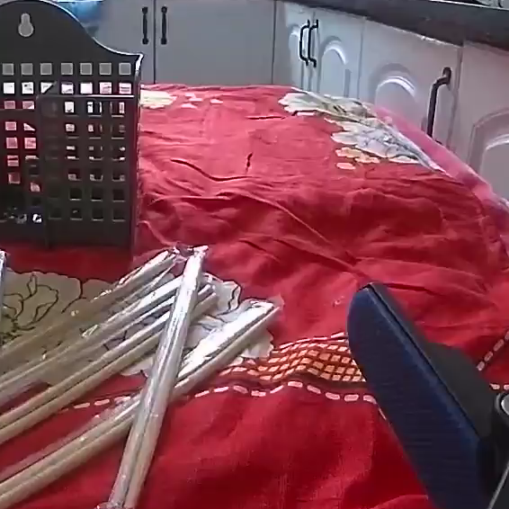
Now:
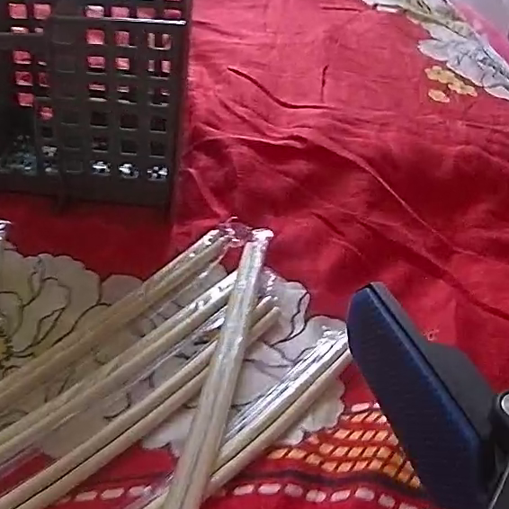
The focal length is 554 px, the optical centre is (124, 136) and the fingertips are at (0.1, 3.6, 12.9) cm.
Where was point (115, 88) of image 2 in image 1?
[85, 164]
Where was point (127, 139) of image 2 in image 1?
[95, 201]
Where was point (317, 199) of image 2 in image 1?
[243, 231]
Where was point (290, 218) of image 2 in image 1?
[223, 244]
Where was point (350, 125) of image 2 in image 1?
[268, 185]
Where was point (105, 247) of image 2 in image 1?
[82, 265]
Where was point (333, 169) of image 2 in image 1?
[255, 211]
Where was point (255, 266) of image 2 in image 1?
[196, 269]
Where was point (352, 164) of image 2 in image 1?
[270, 206]
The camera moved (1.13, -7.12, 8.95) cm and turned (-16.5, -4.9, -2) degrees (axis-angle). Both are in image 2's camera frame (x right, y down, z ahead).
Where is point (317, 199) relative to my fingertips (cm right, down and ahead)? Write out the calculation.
Same point in image 1: (243, 231)
Lens distortion: small
Corrected for the turn = (243, 231) rotated by (16.5, 4.9, 2) degrees = (292, 75)
Disparity in y = 75 - 199 = -124 px
Pixels from centre = 75 - 136 = -61 px
Depth = (focal length × move down - pixels from centre × move ahead) / disparity = (554 × (-7.12) - (-61) × 8.95) / (-124) = (-3944.48 - (-545.95)) / (-124) = -3398.53 / (-124) = 27.4 cm
Right of the camera ≈ 10.0 cm
Down from the camera ≈ 3.3 cm
Offset = (right, down, depth) - fingertips = (10.0, 3.3, 27.4) - (0.1, 3.6, 12.9) = (9.9, -0.3, 14.5) cm
Would the fingertips close on that exact spot? no
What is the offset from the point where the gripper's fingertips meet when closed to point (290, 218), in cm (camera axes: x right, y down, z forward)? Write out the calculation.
Same point in image 1: (223, 244)
Lens distortion: small
Corrected for the turn = (223, 244) rotated by (16.5, 4.9, 2) degrees = (270, 88)
Disparity in y = 88 - 218 = -130 px
Pixels from centre = 88 - 136 = -48 px
Depth = (focal length × move down - pixels from centre × move ahead) / disparity = (554 × (-7.12) - (-48) × 8.95) / (-130) = (-3944.48 - (-429.6)) / (-130) = -3514.88 / (-130) = 27.0 cm
Right of the camera ≈ 8.4 cm
Down from the camera ≈ 4.2 cm
Offset = (right, down, depth) - fingertips = (8.4, 4.2, 27.0) - (0.1, 3.6, 12.9) = (8.3, 0.6, 14.1) cm
Would the fingertips close on that exact spot? no
